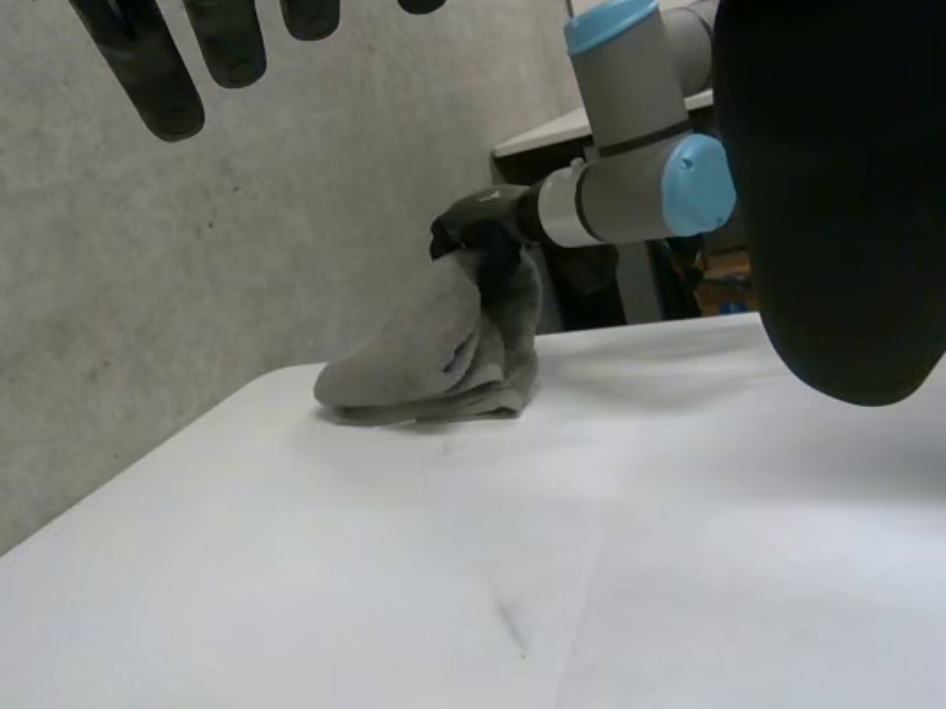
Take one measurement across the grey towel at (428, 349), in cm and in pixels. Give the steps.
Actual size ≈ 12.4 cm
Endpoints: (423, 277), (433, 418)
Size in pixels = sqrt((433 - 423)^2 + (418 - 277)^2) = 141 px
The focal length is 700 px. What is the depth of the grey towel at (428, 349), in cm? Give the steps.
Distance = focal length * actual size / size in pixels = 700 * 12.4 / 141 = 61.6 cm
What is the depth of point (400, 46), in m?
1.400
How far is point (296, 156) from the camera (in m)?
1.066
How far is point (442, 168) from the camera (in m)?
1.500
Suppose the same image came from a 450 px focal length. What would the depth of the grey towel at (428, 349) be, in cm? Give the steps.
Distance = focal length * actual size / size in pixels = 450 * 12.4 / 141 = 39.6 cm
